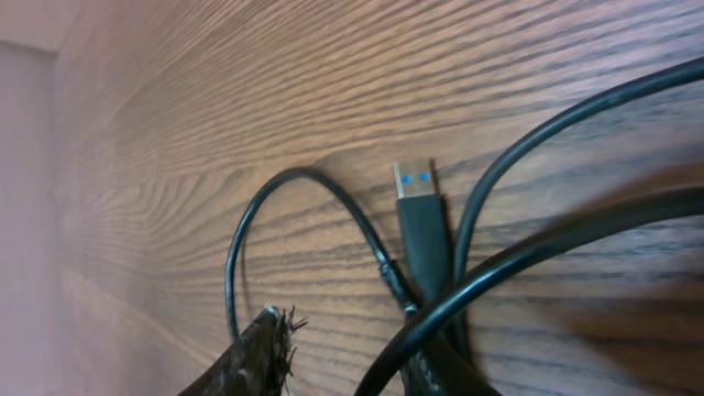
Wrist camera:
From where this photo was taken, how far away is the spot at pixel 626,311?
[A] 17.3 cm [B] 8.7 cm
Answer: [B] 8.7 cm
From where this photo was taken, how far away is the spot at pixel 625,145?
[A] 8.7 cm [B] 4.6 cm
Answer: [A] 8.7 cm
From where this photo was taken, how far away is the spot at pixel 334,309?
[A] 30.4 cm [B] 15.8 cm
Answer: [B] 15.8 cm
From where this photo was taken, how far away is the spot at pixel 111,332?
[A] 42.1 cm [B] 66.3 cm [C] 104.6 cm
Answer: [A] 42.1 cm
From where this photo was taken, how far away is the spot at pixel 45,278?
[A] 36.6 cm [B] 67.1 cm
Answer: [B] 67.1 cm
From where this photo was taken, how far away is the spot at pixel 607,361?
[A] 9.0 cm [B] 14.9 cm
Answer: [A] 9.0 cm
